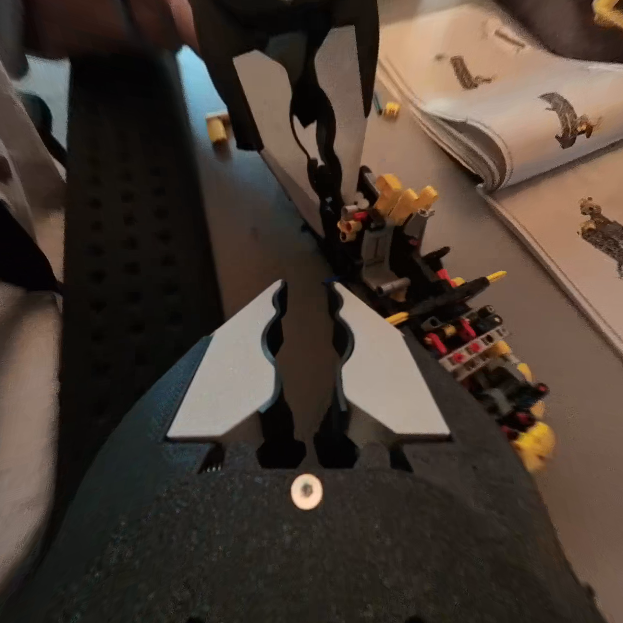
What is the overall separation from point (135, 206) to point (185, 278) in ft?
0.25

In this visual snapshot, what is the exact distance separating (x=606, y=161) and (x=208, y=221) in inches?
15.21

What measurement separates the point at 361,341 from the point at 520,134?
255 mm

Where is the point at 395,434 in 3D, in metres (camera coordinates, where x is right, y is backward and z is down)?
(0.020, -0.063, 0.030)

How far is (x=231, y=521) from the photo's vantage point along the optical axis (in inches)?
1.80

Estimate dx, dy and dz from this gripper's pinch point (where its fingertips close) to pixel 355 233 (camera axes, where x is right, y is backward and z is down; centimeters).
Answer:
(2.8, -1.0, -3.3)

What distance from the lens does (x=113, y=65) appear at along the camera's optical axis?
25.1 centimetres

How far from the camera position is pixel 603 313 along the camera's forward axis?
206 millimetres

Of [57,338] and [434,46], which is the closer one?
[57,338]

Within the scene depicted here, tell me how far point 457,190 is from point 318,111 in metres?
0.16

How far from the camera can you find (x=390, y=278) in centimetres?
17.3

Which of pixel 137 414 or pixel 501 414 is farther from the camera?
pixel 501 414

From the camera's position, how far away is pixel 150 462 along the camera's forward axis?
58mm

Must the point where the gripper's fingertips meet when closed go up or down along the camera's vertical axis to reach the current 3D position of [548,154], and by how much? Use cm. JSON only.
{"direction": "up", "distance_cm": 11.9}

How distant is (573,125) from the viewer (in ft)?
0.73

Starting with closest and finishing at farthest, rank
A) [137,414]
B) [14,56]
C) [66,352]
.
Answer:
1. [137,414]
2. [66,352]
3. [14,56]

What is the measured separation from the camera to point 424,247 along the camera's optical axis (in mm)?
222

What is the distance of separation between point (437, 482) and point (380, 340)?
0.150 feet

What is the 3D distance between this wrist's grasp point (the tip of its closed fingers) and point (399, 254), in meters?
0.06

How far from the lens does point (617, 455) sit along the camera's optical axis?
0.17 metres

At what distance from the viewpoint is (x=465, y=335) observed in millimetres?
153

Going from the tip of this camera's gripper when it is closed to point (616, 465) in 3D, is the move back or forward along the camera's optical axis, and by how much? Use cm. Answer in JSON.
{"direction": "forward", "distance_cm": 2.0}

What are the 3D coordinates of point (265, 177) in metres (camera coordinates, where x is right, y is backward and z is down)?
(-0.042, -0.241, -0.124)

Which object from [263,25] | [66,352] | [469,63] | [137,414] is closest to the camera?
[137,414]

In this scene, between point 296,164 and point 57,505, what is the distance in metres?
0.23

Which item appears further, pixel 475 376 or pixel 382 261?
pixel 382 261

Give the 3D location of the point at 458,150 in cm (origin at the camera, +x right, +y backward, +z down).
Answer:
(13.9, -24.6, -15.2)
